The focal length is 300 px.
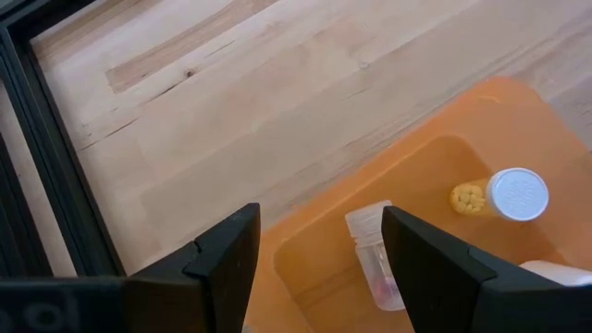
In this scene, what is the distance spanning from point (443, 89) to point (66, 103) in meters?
0.307

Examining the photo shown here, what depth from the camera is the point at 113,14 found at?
260 mm

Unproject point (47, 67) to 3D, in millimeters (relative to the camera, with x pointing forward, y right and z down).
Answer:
(259, -219, -89)

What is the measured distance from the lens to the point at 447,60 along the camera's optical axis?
0.739 feet

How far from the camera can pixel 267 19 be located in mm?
245

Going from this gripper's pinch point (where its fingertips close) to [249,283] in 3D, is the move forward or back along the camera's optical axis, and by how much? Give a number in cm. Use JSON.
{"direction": "back", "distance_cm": 1.8}

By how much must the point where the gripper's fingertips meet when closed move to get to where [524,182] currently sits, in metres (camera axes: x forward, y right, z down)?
(0.039, 0.103, -0.012)

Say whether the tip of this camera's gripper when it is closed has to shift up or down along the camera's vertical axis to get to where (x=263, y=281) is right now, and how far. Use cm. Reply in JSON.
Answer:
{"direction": "down", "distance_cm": 6.1}

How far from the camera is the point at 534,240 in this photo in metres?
0.200

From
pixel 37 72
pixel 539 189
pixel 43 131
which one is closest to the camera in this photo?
pixel 539 189

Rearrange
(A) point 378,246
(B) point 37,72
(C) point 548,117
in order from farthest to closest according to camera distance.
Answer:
(B) point 37,72 → (C) point 548,117 → (A) point 378,246

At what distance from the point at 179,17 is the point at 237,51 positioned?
0.062 meters

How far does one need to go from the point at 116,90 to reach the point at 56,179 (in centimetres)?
8.4

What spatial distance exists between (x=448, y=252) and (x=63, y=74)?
0.319m

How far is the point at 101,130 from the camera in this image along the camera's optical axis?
0.803 feet

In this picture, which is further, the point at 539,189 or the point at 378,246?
the point at 378,246

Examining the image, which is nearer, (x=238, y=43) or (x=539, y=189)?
(x=539, y=189)

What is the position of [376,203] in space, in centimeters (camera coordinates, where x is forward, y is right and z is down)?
(21.4, 5.6, 2.4)

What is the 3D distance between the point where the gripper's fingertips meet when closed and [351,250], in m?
0.112

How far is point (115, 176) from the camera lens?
237mm

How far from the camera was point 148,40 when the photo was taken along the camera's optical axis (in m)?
0.253

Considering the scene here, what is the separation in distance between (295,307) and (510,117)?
0.674 feet

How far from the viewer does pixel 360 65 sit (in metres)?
0.232

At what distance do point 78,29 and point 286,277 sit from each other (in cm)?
27.8

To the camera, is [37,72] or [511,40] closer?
[511,40]

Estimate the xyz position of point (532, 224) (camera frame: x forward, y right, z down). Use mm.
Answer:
(202, 160, 37)

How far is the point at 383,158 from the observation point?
0.718ft
